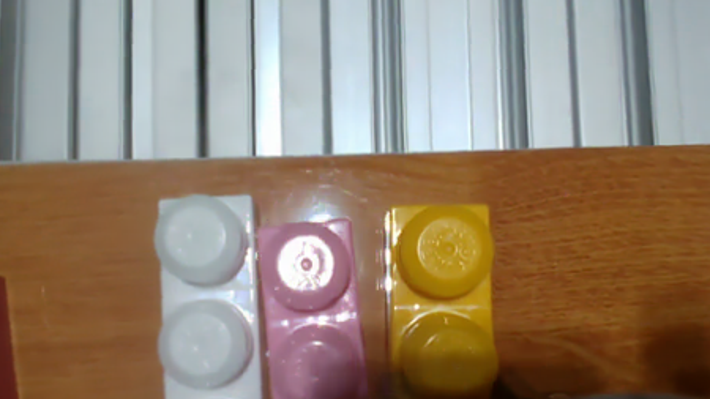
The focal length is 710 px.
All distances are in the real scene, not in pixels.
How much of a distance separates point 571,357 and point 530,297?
0.03 meters

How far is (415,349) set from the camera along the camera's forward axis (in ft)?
0.62

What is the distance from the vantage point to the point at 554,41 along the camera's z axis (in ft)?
0.88

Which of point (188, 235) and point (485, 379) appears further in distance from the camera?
point (188, 235)

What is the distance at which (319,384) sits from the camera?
0.21 metres

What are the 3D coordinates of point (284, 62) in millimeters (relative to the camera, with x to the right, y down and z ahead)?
(-26, -50, 263)

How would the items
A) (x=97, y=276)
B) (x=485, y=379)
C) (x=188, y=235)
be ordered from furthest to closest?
(x=97, y=276), (x=188, y=235), (x=485, y=379)

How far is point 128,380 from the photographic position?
0.24m

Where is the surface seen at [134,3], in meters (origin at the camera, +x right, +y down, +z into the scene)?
(-0.081, -0.072, 0.264)

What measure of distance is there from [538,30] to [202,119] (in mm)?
127

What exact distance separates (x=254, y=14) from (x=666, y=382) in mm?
196

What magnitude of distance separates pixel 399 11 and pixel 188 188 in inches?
3.97

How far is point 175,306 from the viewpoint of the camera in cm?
22.4

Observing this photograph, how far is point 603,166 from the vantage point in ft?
0.85

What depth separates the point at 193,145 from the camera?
0.845 ft

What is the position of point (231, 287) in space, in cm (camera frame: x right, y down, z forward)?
(-4.0, 2.8, 22.6)

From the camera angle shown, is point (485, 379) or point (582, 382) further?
point (582, 382)

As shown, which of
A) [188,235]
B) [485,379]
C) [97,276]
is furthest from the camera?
[97,276]

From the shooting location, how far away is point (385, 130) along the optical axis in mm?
260

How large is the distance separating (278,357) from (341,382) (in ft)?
0.07

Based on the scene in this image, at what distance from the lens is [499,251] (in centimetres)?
25.3
